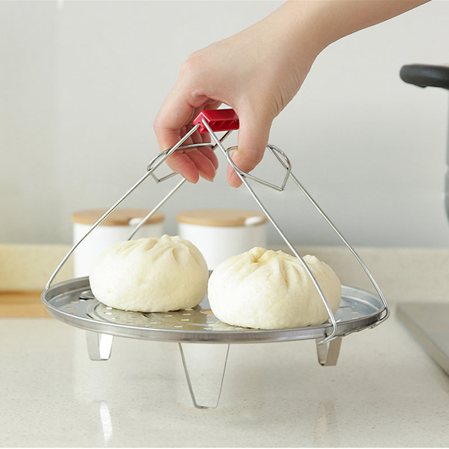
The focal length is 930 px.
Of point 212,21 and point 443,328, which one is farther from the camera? point 212,21
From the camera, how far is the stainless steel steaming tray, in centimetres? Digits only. 66.4
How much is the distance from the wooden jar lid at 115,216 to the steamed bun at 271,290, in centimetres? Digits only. 41.1
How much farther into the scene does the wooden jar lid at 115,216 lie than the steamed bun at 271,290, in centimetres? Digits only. 38.0
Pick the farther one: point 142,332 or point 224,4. point 224,4
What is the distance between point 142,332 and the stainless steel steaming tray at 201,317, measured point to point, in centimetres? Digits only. 10.7
